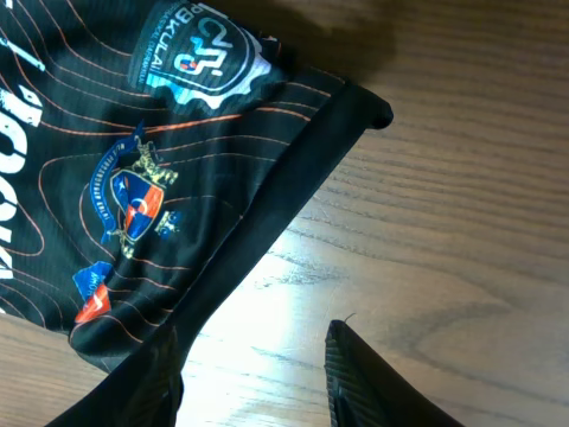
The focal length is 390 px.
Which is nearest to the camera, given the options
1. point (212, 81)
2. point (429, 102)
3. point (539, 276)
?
point (212, 81)

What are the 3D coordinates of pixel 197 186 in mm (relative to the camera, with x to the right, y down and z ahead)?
(-34, -10, 145)

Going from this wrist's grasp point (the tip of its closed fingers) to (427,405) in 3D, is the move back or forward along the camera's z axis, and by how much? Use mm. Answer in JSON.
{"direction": "back", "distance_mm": 34}

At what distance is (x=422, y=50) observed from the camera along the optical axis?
0.150 metres

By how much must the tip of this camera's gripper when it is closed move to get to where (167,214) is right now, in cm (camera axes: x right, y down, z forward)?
(-3.8, -3.4, 5.5)

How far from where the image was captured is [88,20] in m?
0.133

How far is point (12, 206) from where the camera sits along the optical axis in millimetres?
159

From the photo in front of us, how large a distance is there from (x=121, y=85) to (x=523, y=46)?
0.493 feet

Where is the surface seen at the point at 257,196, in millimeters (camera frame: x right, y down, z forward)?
(-10, -6, 139)

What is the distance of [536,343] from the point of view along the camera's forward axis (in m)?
0.207

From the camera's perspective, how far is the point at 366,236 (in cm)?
18.5

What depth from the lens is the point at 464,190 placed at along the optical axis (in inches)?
6.84

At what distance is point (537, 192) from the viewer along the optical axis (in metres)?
0.173

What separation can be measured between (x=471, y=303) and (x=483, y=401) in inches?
2.77

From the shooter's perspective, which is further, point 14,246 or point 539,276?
point 539,276

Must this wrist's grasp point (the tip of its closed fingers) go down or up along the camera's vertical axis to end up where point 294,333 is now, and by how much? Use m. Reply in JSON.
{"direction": "down", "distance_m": 0.031}

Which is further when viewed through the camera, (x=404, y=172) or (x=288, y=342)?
(x=288, y=342)

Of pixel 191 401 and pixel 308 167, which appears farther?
pixel 191 401

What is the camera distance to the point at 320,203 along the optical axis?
178 millimetres

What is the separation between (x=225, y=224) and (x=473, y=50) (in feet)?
0.375

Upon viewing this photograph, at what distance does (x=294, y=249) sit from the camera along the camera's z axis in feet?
0.620

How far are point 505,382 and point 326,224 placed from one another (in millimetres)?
137

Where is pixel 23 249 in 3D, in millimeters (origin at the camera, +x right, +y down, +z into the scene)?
(-122, 17, 169)

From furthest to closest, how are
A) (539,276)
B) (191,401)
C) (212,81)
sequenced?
(191,401)
(539,276)
(212,81)

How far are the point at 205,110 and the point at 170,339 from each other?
8.6 cm

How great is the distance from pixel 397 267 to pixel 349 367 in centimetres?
12.4

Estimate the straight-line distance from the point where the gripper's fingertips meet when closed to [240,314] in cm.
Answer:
11.5
